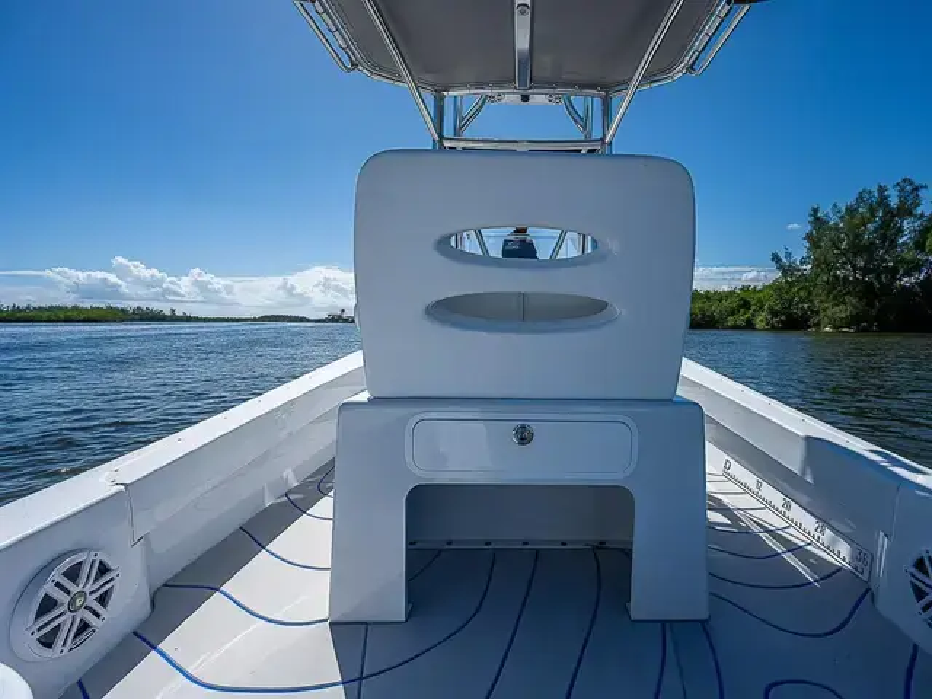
- depth reading for the measuring ruler decal (centimeters): 174
- est. length of the round speaker grille at (64, 605) (centimeters): 24
- the drawer front observed depth (centimeters): 126
- estimated depth of the round speaker grille at (64, 605) (centimeters): 109
- the measuring ruler decal at (801, 520) distance from the round speaker grille at (64, 605) (centimeters): 185
